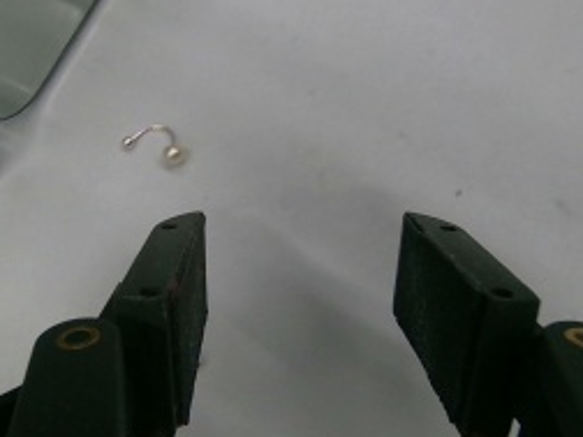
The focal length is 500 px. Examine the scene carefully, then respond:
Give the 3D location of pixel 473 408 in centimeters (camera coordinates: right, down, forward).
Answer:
(2.6, 2.8, 7.4)

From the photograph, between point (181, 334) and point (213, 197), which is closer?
point (181, 334)

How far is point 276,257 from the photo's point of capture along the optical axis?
130 millimetres

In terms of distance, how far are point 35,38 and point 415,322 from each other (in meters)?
0.121

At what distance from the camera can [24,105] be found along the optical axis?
13.0cm

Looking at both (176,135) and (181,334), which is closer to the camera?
(181,334)

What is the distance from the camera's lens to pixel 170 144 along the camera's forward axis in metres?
0.133

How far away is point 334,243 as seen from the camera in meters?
0.132

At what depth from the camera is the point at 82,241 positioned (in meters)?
0.126

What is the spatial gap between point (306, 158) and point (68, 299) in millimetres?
72

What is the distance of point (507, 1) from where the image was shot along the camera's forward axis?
0.495ft

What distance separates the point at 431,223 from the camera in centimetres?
9.5

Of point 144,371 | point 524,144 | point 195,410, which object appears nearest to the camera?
point 144,371

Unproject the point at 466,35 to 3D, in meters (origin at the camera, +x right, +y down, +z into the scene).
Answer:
(0.049, -0.052, 0.147)

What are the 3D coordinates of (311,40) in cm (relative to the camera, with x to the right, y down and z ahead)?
(0.5, -5.0, 14.2)

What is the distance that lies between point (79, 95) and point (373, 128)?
8.0 centimetres

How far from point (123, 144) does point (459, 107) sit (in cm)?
9.2

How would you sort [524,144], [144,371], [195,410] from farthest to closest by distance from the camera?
[524,144]
[195,410]
[144,371]

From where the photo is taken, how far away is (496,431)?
7.5cm

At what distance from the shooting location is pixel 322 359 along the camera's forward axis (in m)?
0.127

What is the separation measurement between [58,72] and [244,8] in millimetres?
54

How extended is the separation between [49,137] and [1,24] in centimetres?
3.5

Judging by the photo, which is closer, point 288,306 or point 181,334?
point 181,334
